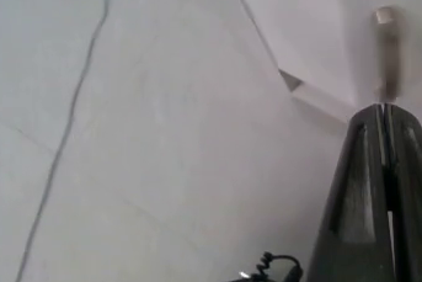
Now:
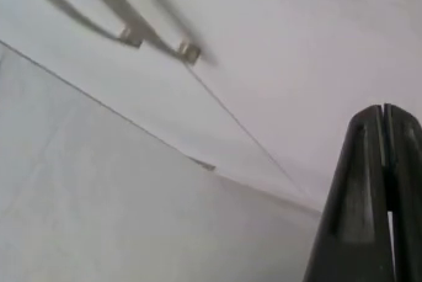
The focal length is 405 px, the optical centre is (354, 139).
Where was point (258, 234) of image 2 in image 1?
[325, 151]
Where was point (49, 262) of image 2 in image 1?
[140, 146]
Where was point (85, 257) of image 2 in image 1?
[171, 147]
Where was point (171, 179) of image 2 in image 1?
[254, 92]
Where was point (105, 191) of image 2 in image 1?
[195, 94]
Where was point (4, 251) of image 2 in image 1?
[103, 131]
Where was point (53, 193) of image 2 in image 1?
[150, 89]
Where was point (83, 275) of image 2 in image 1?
[167, 161]
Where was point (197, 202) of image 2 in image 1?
[275, 115]
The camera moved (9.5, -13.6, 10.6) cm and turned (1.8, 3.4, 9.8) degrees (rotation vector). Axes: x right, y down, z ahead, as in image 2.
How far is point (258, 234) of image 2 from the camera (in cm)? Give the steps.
Same point in image 1: (325, 151)
Lens distortion: small
Without the rotation = (325, 151) rotated by (-1.8, -3.4, -9.8) degrees = (304, 171)
Disparity in y = 171 - 234 = -63 px
Pixels from centre = 171 - 139 = 32 px
Depth = (focal length · move down - pixels from centre · move ahead) / disparity = (405 · (-13.6) - 32 · 10.6) / (-63) = (-5508 - 339.2) / (-63) = -5847.2 / (-63) = 92.8 cm
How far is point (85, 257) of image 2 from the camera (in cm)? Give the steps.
Same point in image 1: (171, 147)
Lens distortion: small
Without the rotation = (171, 147) rotated by (-1.8, -3.4, -9.8) degrees = (146, 194)
Disparity in y = 194 - 257 = -63 px
Pixels from centre = 194 - 139 = 55 px
Depth = (focal length · move down - pixels from centre · move ahead) / disparity = (405 · (-13.6) - 55 · 10.6) / (-63) = (-5508 - 583) / (-63) = -6091 / (-63) = 96.7 cm
